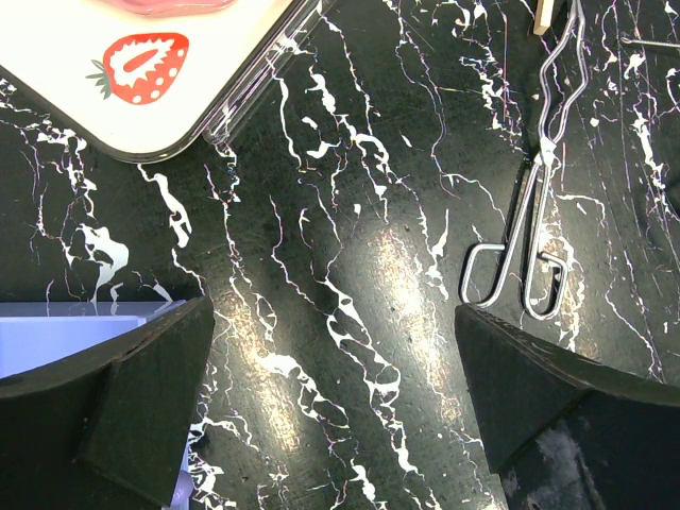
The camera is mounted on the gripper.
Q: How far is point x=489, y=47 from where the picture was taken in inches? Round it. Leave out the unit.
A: 12
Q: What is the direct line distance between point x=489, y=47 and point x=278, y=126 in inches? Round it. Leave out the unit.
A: 6
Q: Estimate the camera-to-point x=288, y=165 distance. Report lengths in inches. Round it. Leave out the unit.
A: 11
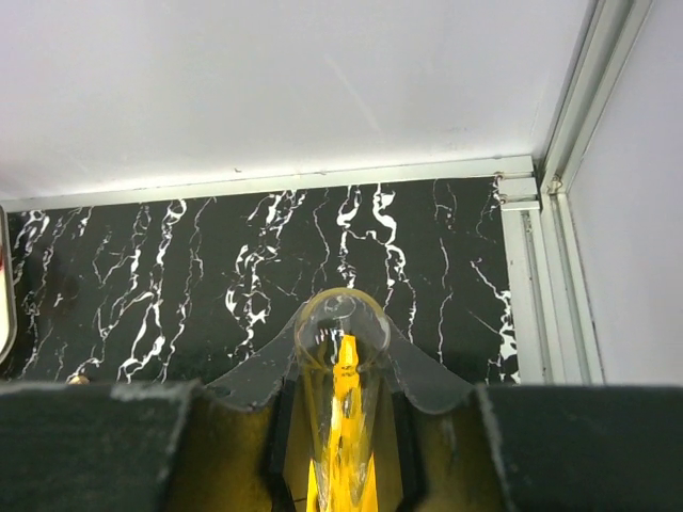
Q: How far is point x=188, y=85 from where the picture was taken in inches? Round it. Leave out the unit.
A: 16
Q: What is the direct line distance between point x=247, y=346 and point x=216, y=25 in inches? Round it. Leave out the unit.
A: 11
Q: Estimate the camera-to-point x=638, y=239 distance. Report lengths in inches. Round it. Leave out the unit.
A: 12
